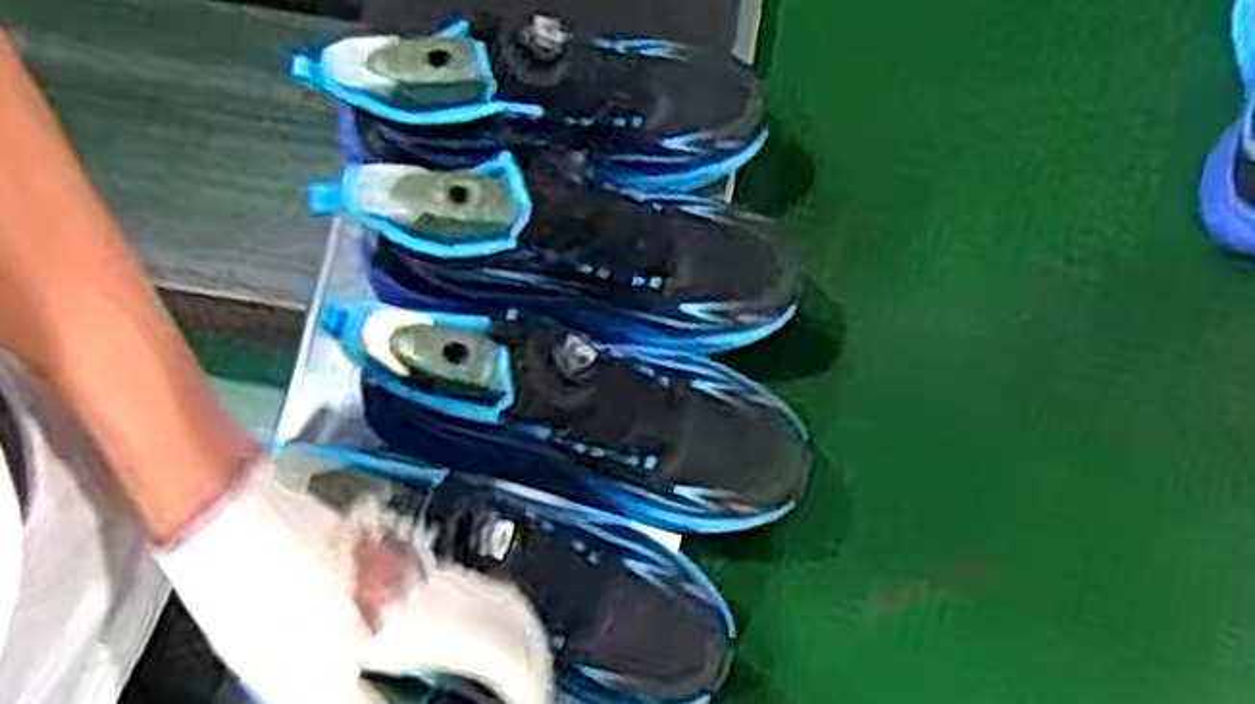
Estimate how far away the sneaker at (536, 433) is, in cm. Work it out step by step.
Opposite edges: (325, 332), (810, 454)
True span across the line of sight ≈ 26.2 cm
Apparent span = √((810 - 325)² + (454 - 332)²) = 500 px
Focal length ≈ 1330 px
Distance = focal length · true span / apparent span = 1330 · 26.2 / 500 = 69.7 cm
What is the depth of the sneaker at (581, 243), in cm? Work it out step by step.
Opposite edges: (307, 197), (798, 293)
True span across the line of sight ≈ 27.2 cm
Apparent span = √((798 - 307)² + (293 - 197)²) = 500 px
Distance = focal length · true span / apparent span = 1330 · 27.2 / 500 = 72.4 cm
